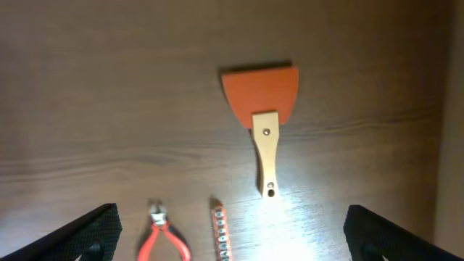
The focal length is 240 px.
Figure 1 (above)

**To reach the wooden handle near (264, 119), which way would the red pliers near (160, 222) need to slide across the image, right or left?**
right

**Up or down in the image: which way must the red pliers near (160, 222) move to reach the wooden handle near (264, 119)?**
up

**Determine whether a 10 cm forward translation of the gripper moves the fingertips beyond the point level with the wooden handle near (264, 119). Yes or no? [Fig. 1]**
No.

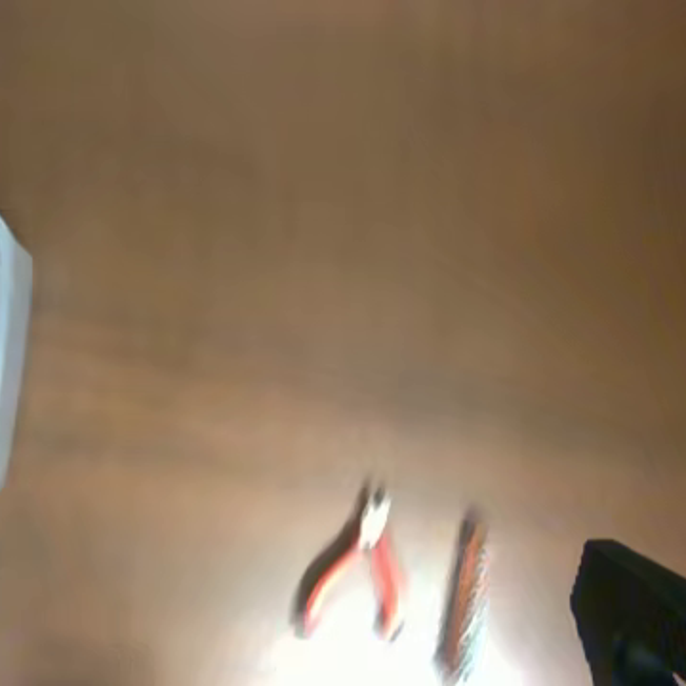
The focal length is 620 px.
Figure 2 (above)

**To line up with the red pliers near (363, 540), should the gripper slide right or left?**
right

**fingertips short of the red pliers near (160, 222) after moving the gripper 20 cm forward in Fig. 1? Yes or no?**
No.

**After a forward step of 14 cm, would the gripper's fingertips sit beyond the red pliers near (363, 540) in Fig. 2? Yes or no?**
No.

